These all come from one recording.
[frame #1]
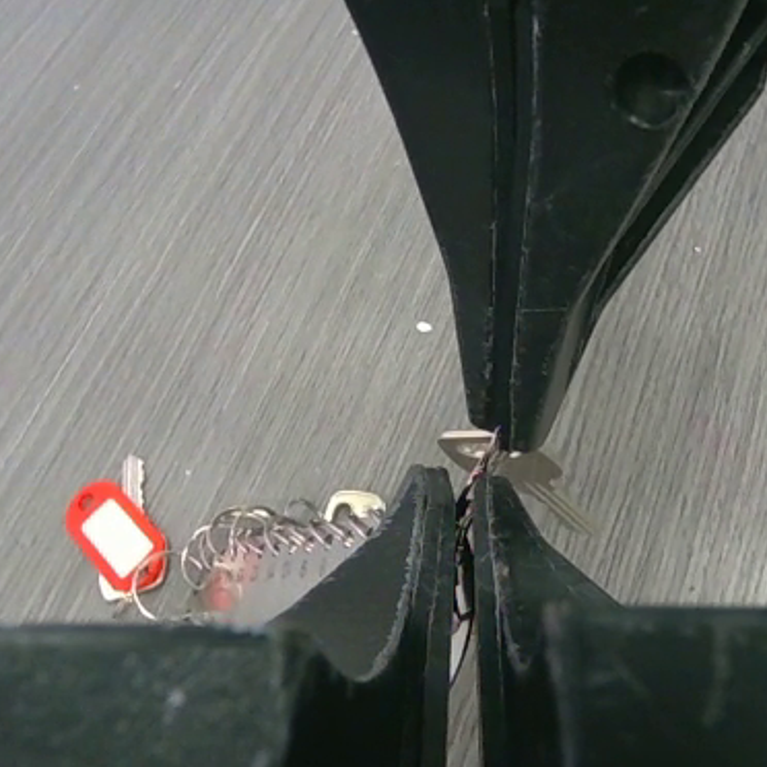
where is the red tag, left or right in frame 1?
left
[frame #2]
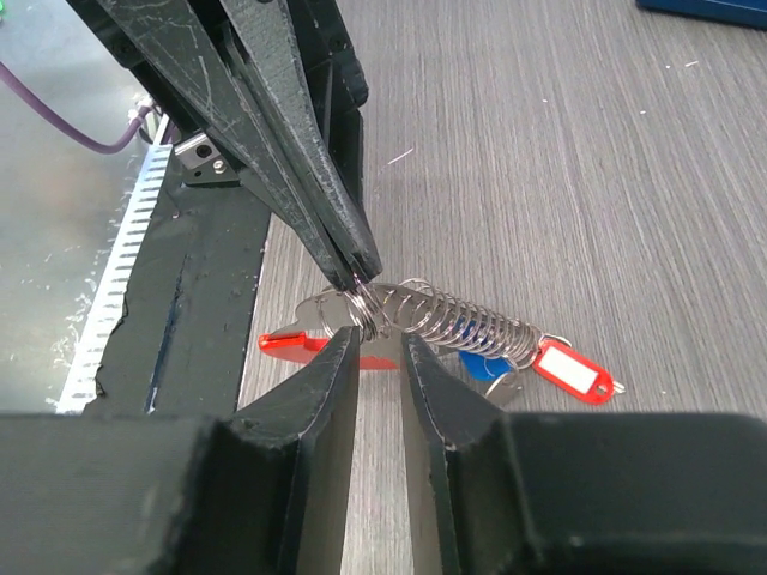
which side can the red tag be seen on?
right
